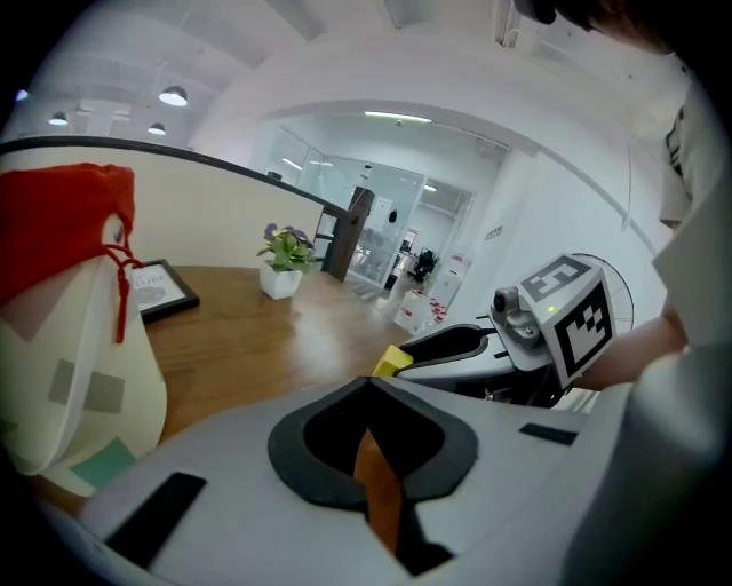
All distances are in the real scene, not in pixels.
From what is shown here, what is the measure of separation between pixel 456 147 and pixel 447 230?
1689mm

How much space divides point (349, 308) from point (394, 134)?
3.96 m

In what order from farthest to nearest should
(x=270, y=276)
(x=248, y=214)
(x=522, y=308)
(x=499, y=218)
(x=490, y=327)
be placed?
(x=499, y=218) > (x=248, y=214) > (x=270, y=276) > (x=490, y=327) > (x=522, y=308)

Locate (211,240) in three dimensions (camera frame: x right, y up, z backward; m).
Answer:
(-0.534, 0.174, -0.459)

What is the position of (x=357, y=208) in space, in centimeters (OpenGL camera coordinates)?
(-8.6, 74.5, -146.3)

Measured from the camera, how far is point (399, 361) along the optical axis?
0.532 ft

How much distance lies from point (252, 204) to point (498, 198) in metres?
2.77

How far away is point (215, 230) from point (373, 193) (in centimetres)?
133.7

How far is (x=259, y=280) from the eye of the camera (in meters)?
0.38

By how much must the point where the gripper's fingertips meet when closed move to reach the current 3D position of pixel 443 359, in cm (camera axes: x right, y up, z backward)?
(5.8, -0.6, -2.7)

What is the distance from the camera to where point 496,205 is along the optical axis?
183.4 cm

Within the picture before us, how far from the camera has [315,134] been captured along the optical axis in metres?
2.94

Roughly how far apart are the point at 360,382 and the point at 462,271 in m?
2.41

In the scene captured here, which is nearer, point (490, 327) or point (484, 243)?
point (490, 327)

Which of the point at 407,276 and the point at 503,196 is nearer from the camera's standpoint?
the point at 503,196

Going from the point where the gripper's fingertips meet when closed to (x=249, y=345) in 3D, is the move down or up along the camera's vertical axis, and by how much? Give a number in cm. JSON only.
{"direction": "down", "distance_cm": 2.3}

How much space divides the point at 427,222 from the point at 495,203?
1713 millimetres

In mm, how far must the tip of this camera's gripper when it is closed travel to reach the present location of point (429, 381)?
53

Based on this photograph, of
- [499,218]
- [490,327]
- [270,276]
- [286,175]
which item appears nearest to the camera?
[490,327]

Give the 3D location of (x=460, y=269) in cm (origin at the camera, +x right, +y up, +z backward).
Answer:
(124.7, 29.4, -213.1)

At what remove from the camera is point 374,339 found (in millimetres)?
350

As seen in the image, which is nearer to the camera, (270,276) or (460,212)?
(270,276)

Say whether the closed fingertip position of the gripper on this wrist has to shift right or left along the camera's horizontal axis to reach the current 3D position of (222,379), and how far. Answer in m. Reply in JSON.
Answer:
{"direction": "left", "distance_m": 0.173}

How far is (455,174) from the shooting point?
8.446 ft

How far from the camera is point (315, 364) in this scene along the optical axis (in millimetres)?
234

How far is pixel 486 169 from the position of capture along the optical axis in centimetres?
232.5

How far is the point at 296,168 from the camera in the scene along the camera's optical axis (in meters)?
3.20
